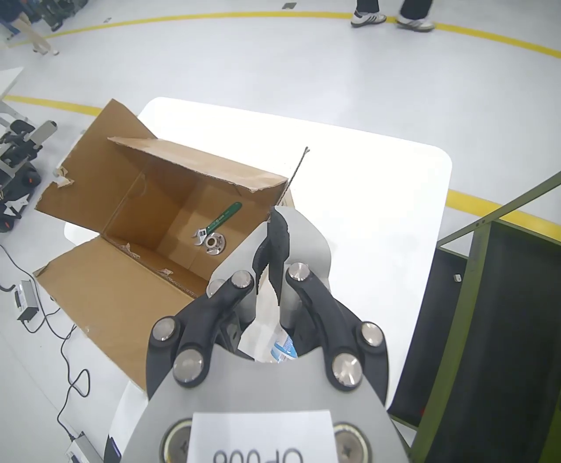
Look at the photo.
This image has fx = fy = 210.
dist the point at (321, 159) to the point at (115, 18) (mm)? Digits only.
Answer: 4127
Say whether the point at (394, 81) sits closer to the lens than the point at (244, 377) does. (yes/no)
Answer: No.
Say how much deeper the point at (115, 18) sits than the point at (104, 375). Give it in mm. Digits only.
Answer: 1511
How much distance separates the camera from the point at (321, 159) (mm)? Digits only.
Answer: 528
